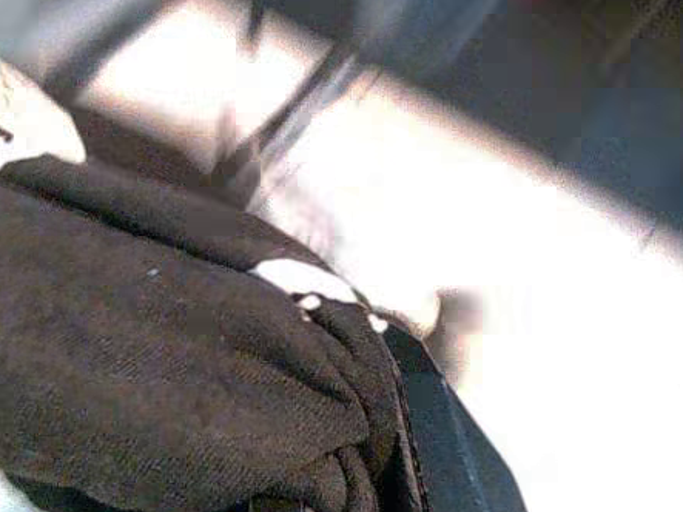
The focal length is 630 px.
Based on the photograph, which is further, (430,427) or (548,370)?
(548,370)

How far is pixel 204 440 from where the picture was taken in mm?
64

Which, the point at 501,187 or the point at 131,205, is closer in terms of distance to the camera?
the point at 131,205

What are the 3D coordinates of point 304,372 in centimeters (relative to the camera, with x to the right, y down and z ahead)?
(-0.4, 1.4, 7.3)

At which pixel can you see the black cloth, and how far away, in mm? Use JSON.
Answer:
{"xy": [99, 355], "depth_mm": 65}

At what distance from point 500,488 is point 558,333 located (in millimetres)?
907

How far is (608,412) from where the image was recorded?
0.892 meters

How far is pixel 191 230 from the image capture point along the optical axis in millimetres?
86

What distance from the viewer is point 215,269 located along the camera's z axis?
3.22 inches

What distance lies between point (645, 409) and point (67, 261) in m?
0.967

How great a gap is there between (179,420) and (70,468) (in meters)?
0.012

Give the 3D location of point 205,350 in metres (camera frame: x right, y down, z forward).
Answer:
(-0.016, 0.011, 0.071)

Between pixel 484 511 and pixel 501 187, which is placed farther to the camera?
pixel 501 187

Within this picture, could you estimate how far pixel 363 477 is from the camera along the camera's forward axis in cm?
7.3

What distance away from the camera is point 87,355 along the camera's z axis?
6.5 centimetres

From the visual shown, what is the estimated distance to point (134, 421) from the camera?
0.063m

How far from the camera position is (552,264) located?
0.981m
